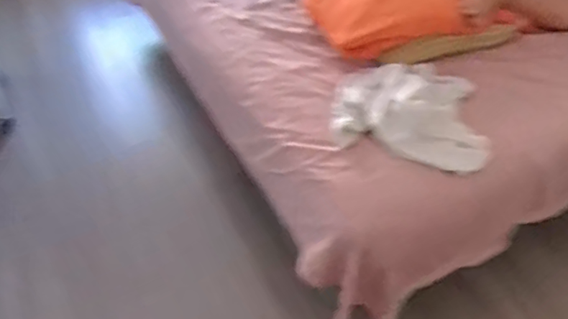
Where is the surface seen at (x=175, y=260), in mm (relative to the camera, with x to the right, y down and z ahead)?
(-303, 281, 1507)

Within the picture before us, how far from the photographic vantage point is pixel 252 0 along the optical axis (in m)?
1.605

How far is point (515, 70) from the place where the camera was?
4.276 feet

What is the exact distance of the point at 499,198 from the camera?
115.1cm

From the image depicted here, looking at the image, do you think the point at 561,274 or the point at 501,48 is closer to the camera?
the point at 501,48

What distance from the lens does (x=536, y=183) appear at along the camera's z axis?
116.7cm

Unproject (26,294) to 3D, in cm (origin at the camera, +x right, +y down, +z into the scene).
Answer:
(-68.2, 36.0, 143.7)

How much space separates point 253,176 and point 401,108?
450mm

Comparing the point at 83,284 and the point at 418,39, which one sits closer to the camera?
the point at 418,39

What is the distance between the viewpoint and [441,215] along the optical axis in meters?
1.133

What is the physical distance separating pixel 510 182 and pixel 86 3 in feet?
5.851

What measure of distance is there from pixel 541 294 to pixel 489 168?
3.376 feet

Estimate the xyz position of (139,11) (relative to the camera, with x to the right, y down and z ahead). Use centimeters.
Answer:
(-59.5, -61.3, 223.5)

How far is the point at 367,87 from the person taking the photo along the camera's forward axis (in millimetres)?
1235

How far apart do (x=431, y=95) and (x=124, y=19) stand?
1.583 m

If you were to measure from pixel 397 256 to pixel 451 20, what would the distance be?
586 millimetres

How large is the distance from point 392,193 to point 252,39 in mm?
565

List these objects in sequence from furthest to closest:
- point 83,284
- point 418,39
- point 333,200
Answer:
point 83,284, point 418,39, point 333,200

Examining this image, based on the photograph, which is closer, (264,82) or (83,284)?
(264,82)

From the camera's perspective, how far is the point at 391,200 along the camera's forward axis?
3.598 ft

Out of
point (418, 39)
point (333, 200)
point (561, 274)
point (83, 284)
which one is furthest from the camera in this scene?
point (561, 274)

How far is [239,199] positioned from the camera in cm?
145.6

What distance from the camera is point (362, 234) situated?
113.6 cm
